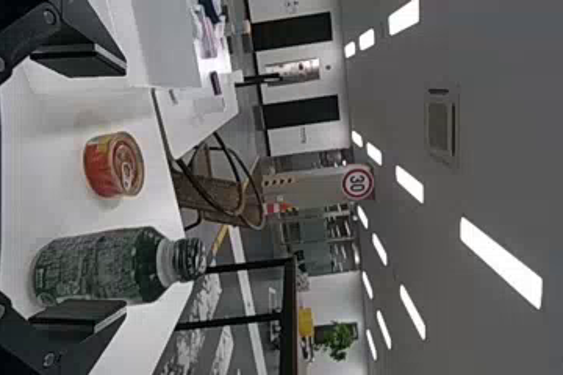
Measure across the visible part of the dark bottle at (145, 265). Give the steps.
Real size ~ 13.9 cm
Edges: (33, 267), (208, 264)
Size in the image = sqrt((208 - 33)**2 + (267 - 264)**2) = 175 px
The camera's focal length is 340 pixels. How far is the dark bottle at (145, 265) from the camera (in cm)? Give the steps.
Distance = focal length * real size / size in the image = 340 * 13.9 / 175 = 27.0 cm
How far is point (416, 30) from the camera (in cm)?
417.2
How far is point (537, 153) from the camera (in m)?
2.35
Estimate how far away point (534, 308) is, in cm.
257.5
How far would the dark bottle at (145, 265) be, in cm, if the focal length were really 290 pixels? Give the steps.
Distance = focal length * real size / size in the image = 290 * 13.9 / 175 = 23.0 cm
